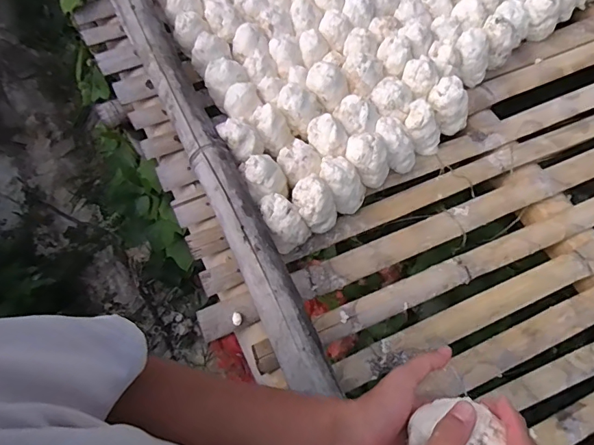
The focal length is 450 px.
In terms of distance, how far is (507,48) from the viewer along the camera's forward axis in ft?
2.730

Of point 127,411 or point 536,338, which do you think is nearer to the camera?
point 127,411

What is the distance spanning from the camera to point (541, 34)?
2.911 feet

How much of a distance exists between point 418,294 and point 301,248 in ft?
0.641

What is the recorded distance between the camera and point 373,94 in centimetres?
76.6

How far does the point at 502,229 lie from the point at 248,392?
0.586 metres

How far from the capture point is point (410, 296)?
0.697 meters

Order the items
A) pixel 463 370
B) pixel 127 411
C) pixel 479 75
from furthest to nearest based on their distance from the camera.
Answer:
pixel 479 75
pixel 463 370
pixel 127 411

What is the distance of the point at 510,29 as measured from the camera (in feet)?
2.679

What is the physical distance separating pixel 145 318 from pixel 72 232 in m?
0.374

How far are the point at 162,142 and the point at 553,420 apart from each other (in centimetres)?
72.7

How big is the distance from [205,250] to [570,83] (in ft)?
2.492

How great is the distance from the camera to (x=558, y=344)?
26.93 inches

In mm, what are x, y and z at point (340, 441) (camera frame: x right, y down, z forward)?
(39, 194, 399)

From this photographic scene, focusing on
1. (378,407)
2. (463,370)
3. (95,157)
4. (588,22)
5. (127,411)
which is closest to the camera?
(127,411)

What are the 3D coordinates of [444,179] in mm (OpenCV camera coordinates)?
(257, -76, 787)

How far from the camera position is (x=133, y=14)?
2.452 ft

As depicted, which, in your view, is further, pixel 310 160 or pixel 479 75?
pixel 479 75

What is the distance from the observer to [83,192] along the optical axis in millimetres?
1461

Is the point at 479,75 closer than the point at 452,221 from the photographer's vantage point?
No

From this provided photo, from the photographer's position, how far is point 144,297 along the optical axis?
1.379 meters

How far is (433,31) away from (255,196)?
461 millimetres

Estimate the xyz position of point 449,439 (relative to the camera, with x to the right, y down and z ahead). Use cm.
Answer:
(11.8, 16.9, 35.2)
